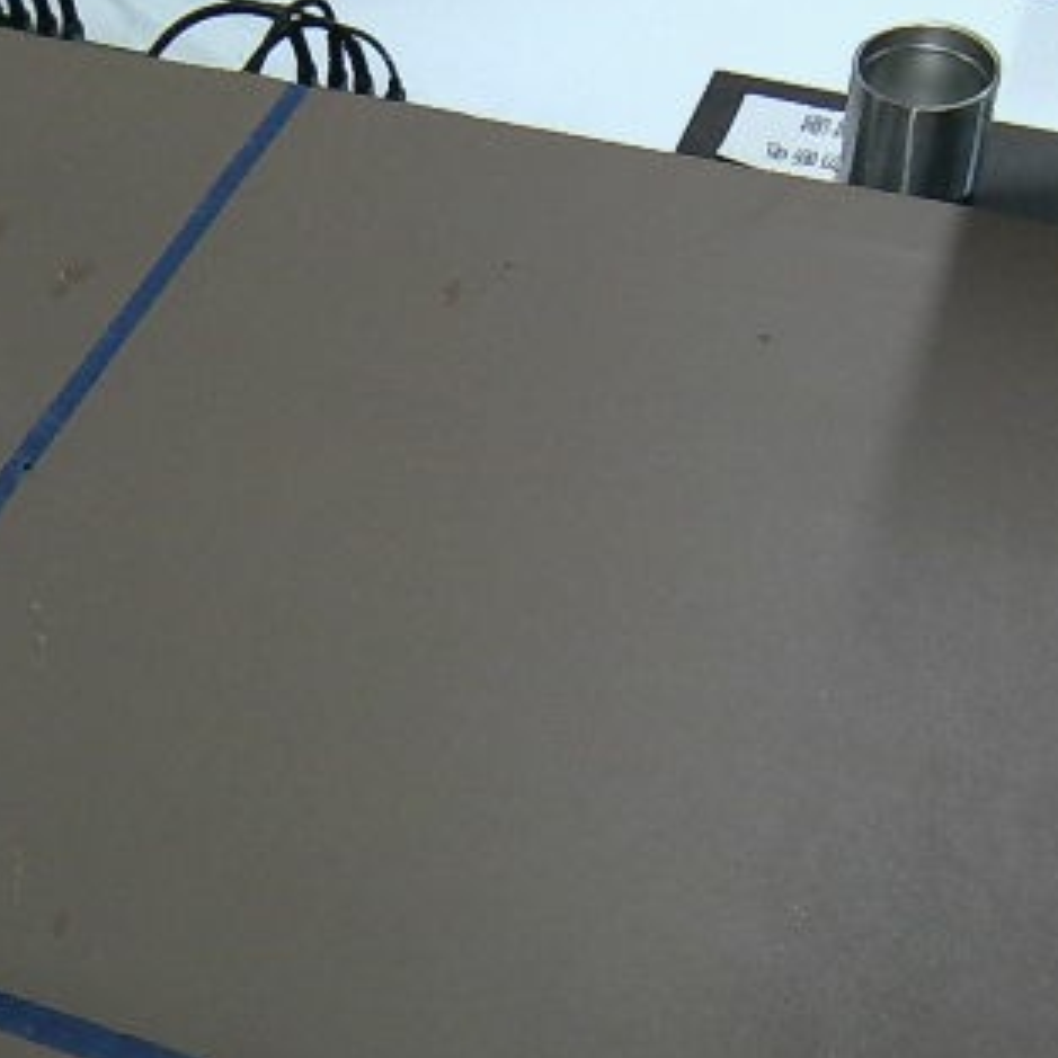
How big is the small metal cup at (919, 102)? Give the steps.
Physical size ≈ 6.6 cm
Edges: (902, 190), (935, 24)
Size in pixels = sqrt((935 - 902)^2 + (190 - 24)^2) = 169 px
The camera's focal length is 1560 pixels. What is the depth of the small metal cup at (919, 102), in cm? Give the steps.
Distance from the camera = focal length * physical size / size in pixels = 1560 * 6.6 / 169 = 60.9 cm
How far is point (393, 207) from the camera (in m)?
0.600
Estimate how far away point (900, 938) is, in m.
0.425
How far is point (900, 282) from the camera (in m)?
0.565
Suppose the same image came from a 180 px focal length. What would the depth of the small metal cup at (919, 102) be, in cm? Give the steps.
Distance from the camera = focal length * physical size / size in pixels = 180 * 6.6 / 169 = 7.0 cm
